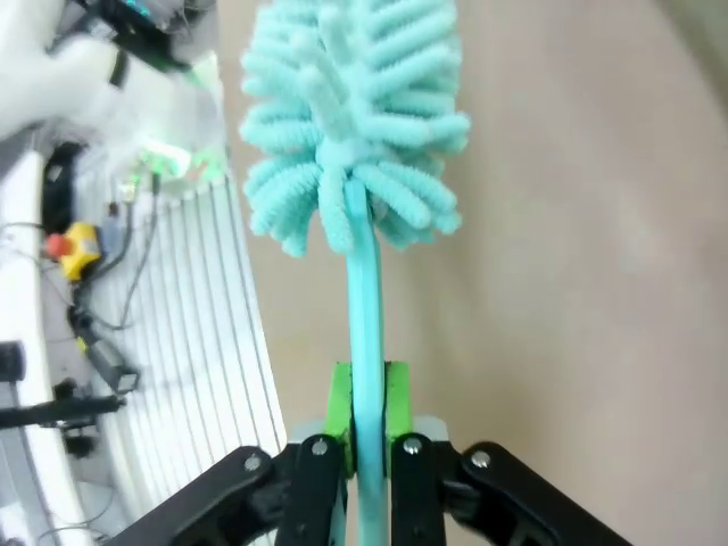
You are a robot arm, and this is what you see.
Need the farther of the spot at pixel (322, 497) and the spot at pixel (484, 96) from the camera.
Answer: The spot at pixel (484, 96)
is the spot at pixel (698, 101) further away than 7 in from cam
Answer yes or no.
Answer: Yes
Range to the spot at pixel (680, 353)?
Answer: ~9.3 in
what depth is the spot at pixel (451, 199) at
Answer: ~4.6 in
